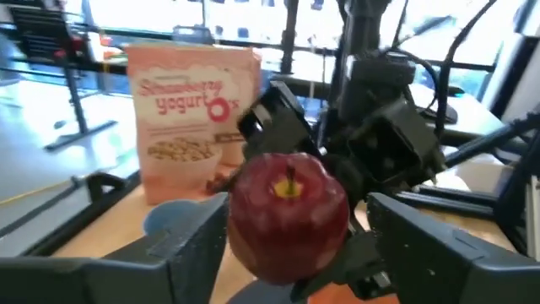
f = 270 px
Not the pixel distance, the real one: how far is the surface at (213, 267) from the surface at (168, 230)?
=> About 0.9 inches
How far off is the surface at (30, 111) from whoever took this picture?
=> About 121.5 inches
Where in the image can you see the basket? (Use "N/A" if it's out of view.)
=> N/A
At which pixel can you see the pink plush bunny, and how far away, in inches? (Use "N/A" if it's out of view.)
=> N/A
